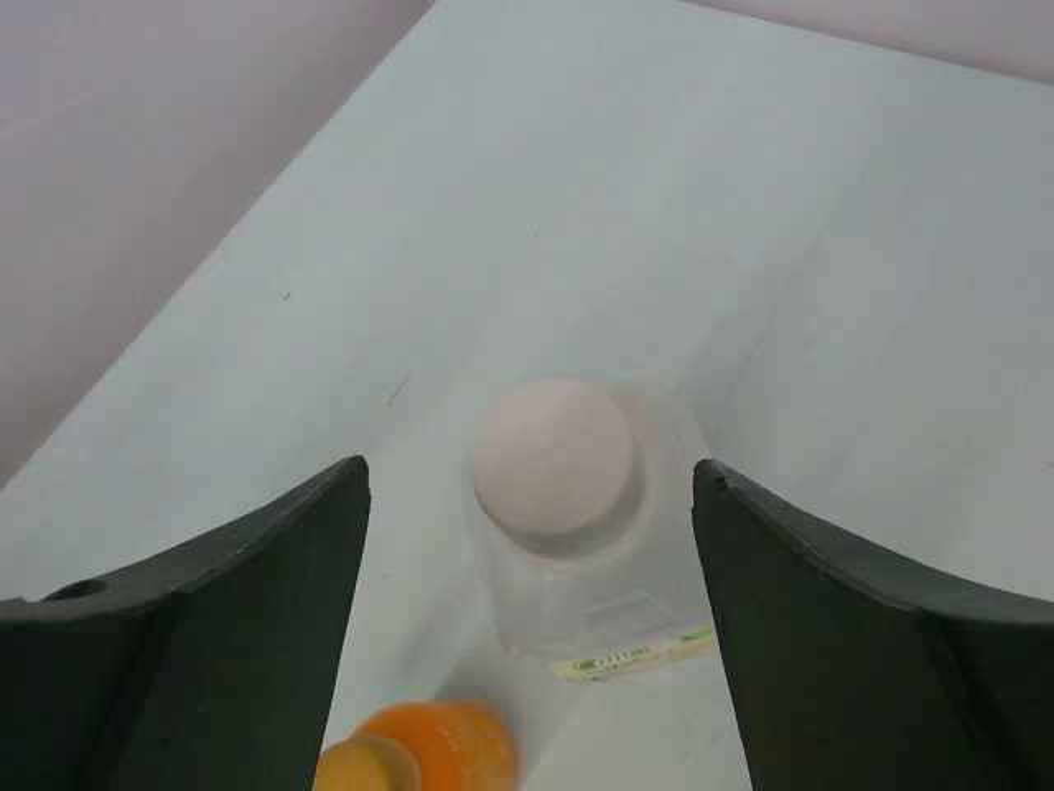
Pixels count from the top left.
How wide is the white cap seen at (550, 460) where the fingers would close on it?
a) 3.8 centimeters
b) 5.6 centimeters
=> a
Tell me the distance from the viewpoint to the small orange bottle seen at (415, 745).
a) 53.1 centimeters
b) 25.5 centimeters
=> b
